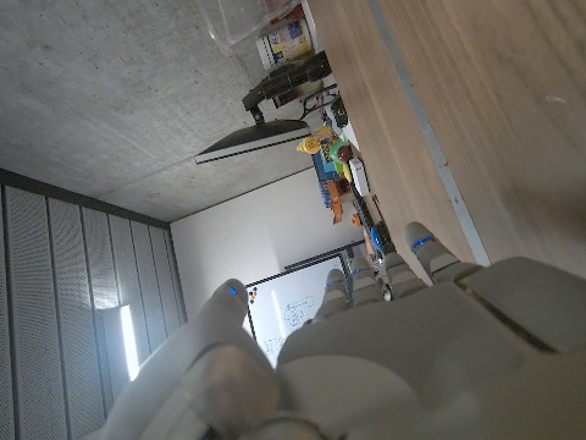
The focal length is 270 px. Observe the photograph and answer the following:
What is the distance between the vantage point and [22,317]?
122.3cm

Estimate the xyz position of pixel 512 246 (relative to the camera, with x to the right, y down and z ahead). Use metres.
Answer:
(0.122, 0.014, 0.149)

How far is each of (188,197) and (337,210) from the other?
1.21 metres

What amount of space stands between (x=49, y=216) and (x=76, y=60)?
90.9cm

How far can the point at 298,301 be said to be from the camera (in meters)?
1.90

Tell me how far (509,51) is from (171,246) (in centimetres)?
265.3

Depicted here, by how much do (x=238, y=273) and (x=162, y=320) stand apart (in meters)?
0.65

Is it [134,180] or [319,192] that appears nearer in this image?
[134,180]

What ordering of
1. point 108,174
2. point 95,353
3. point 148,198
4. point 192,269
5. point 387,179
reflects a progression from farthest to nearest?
1. point 192,269
2. point 148,198
3. point 108,174
4. point 95,353
5. point 387,179

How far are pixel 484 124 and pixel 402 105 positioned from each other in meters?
0.12

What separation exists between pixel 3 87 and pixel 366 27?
54.40 inches

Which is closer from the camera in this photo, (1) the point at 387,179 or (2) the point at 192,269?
(1) the point at 387,179

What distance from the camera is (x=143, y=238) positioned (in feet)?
7.04

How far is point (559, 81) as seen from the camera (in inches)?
3.84

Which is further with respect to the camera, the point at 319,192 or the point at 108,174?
the point at 319,192

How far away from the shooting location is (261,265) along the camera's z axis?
7.437 ft

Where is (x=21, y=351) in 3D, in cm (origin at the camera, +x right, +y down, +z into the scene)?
(-119.0, 53.1, 117.4)

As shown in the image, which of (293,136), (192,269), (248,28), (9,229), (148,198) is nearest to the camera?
(248,28)

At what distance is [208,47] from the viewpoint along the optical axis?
3.676 feet

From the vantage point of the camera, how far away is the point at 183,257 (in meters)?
2.46

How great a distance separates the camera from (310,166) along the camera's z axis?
2.37 meters

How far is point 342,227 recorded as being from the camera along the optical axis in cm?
218.2

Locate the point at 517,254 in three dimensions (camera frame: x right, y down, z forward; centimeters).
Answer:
(12.3, 1.8, 14.7)
